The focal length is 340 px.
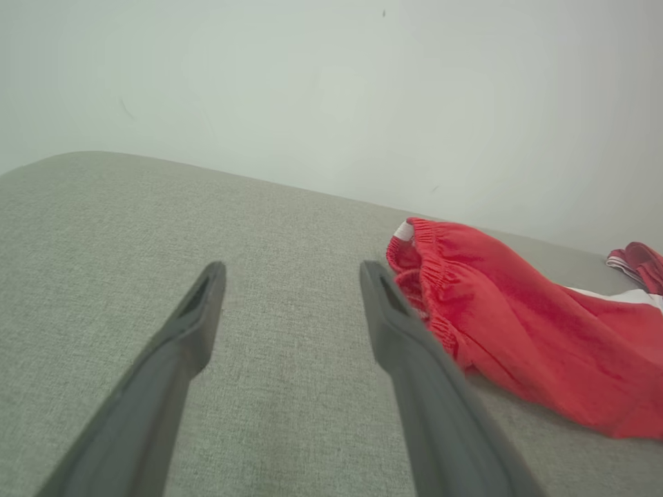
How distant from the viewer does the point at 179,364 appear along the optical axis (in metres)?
0.070

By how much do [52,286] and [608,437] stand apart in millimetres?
403

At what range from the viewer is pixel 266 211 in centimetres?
37.1

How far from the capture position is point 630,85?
616 mm

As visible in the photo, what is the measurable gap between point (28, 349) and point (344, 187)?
571 mm

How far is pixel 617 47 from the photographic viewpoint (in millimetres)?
585

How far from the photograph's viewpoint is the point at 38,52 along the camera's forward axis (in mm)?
509

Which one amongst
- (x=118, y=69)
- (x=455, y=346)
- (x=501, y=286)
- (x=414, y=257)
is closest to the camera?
(x=455, y=346)

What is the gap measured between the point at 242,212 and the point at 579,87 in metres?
0.625

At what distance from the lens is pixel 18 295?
19.6 cm

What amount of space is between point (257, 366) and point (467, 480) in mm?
168

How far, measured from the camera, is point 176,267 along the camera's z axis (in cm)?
25.4

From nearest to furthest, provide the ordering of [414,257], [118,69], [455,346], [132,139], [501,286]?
1. [455,346]
2. [501,286]
3. [414,257]
4. [118,69]
5. [132,139]

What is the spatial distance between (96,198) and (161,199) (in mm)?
65

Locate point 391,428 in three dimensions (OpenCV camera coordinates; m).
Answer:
(0.036, 0.108, 0.199)

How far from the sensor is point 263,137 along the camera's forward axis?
0.614 m

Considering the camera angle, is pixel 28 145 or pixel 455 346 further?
pixel 28 145

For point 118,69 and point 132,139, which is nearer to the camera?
point 118,69

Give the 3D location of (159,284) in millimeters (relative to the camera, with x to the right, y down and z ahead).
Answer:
(-128, 26, 235)

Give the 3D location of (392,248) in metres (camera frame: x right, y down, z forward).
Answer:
(0.055, 0.000, 0.311)

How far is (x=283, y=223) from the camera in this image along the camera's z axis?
1.166ft

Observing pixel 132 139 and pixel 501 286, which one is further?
pixel 132 139

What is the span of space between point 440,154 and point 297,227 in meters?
0.412
